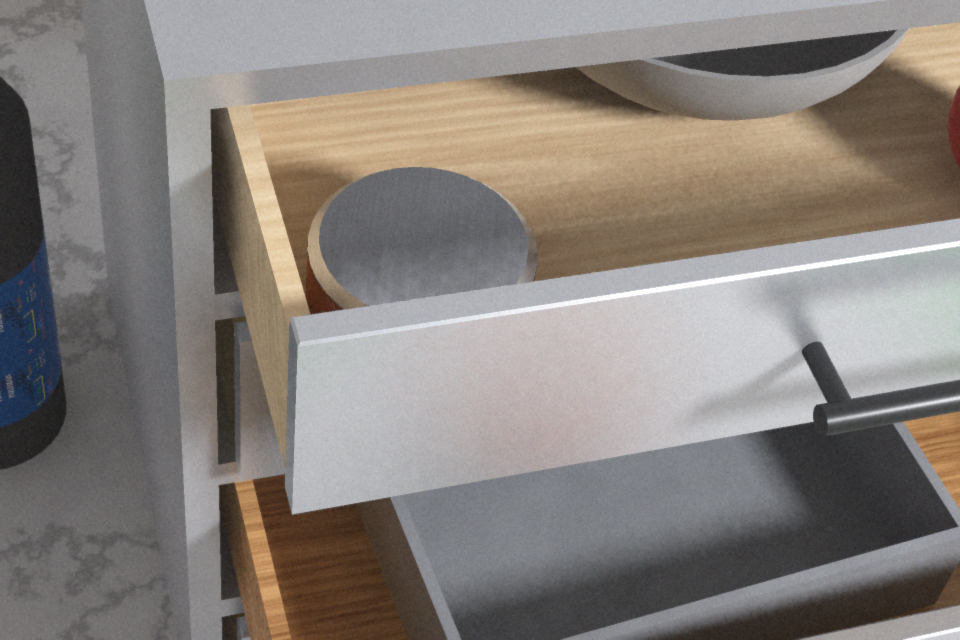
how far away is the surface at column 147, row 547 from the camera in this shot
(Unit: centimetres) Number only. 98.3
Hey, which is nearer the camera, the surface at column 683, row 582 or the surface at column 283, row 134? surface at column 283, row 134
how far the surface at column 292, row 226 from the surface at column 114, row 20
(Unit: centimetres) Number only. 13.3
Measure the surface at column 683, row 582 to the surface at column 283, row 134, straight line. (Unit: centimetres) Number only. 30.5
Could you work out the distance between the surface at column 147, row 547 and the surface at column 648, row 529 in centimetres? Number only. 29.8
